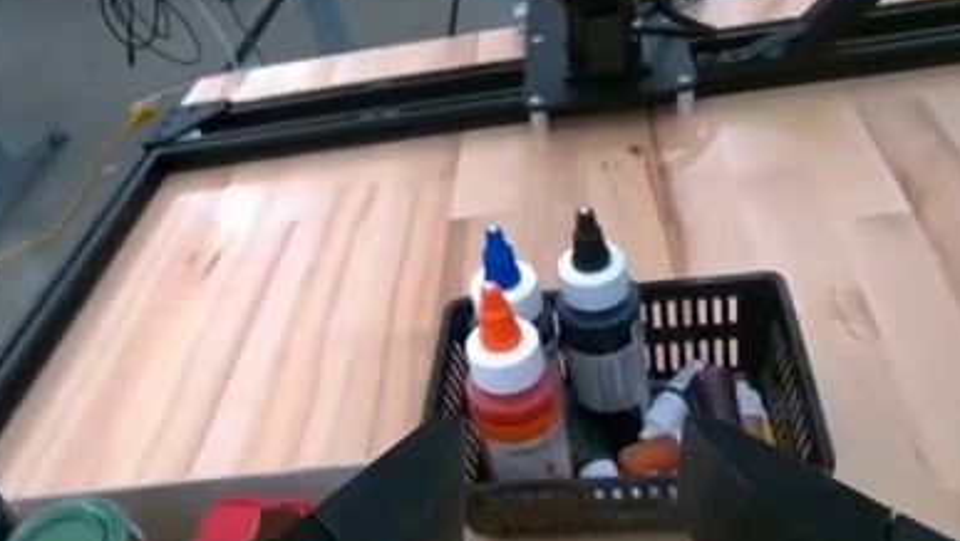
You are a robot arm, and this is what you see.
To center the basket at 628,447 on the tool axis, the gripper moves 4.0 centimeters to the right and 10.9 centimeters down.
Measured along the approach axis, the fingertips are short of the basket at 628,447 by 19.8 centimeters.
